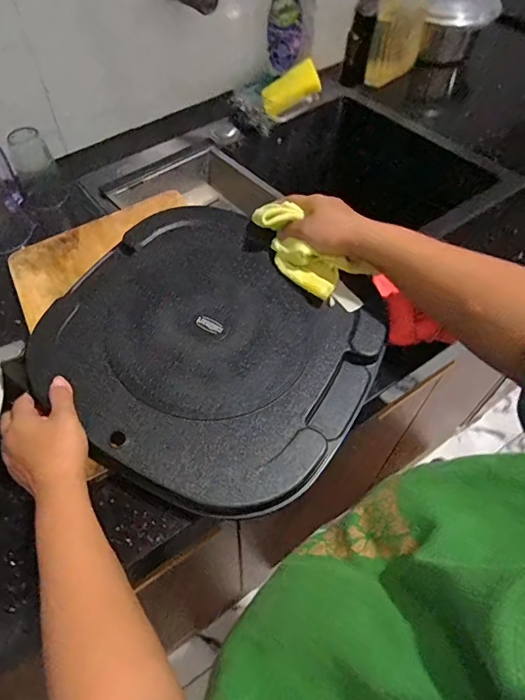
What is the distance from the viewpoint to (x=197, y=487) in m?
0.389

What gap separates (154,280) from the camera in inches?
20.27

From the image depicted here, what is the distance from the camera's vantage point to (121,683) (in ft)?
0.873

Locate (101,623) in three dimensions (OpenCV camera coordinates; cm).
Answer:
(-10.6, 17.9, 28.9)

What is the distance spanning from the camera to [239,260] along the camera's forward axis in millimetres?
537

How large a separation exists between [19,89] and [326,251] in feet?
1.745

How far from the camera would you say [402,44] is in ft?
2.898

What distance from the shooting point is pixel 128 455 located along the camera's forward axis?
402 mm

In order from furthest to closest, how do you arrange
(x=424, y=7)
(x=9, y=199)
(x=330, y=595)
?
(x=424, y=7)
(x=9, y=199)
(x=330, y=595)

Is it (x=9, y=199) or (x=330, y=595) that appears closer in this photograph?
(x=330, y=595)

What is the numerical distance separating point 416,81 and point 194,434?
2.927 ft

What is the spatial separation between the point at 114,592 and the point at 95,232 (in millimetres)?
452

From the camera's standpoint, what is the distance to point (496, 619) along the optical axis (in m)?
0.199

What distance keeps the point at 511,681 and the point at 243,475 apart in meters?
0.249

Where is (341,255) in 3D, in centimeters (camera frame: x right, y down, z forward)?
(8.2, -10.3, 50.7)

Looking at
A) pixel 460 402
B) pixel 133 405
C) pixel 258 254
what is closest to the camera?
pixel 133 405

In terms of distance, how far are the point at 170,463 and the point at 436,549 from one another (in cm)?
22.6

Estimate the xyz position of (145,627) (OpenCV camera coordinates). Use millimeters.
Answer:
(-84, 197, 315)

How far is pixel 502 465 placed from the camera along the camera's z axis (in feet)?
1.018

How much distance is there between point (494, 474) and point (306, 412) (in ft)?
0.563

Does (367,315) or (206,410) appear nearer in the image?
(206,410)

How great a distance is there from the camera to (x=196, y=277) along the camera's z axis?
523mm
